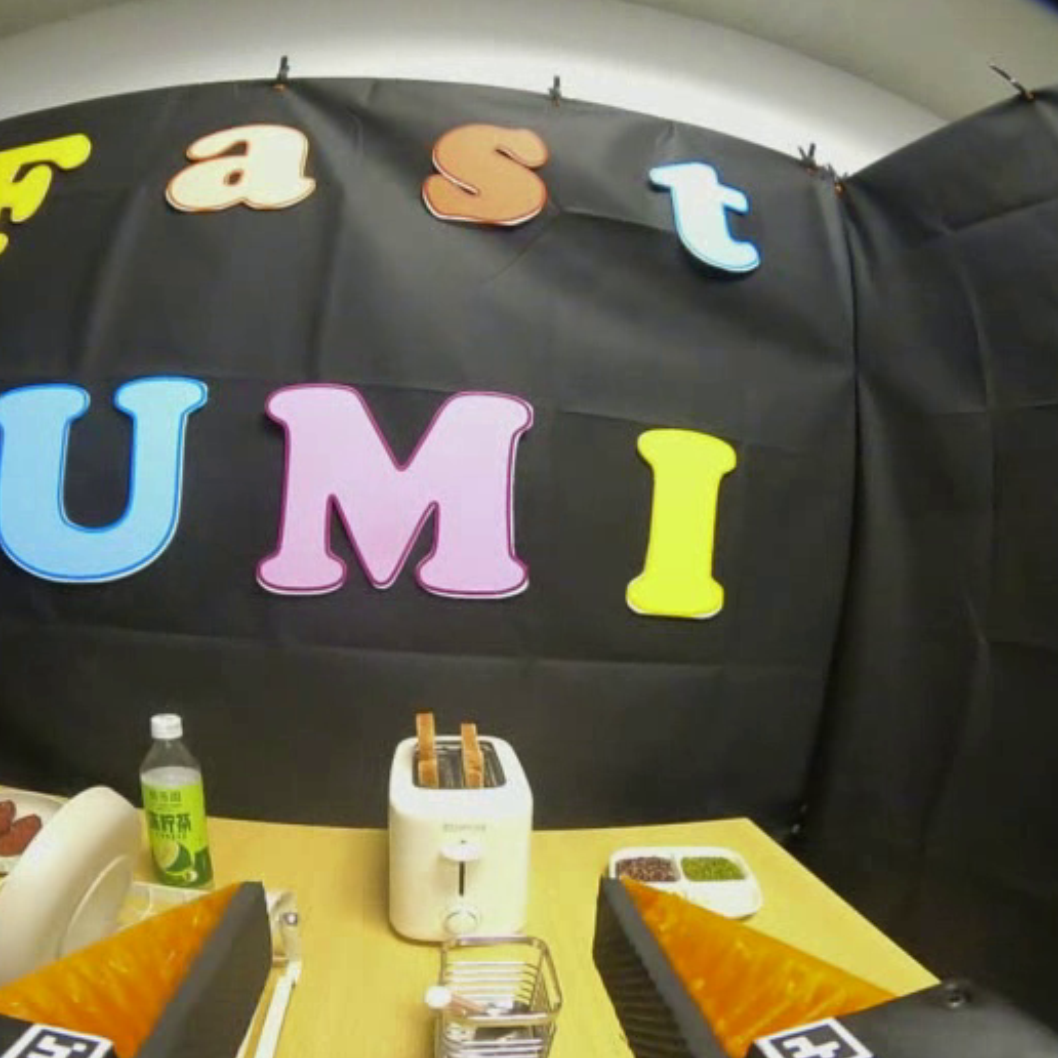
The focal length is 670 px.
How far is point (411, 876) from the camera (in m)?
0.523
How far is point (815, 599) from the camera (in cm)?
96.2
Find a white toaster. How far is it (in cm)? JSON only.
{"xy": [460, 825], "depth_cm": 51.5}
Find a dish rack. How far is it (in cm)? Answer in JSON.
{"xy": [497, 995], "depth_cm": 40.0}
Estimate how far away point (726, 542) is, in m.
0.927
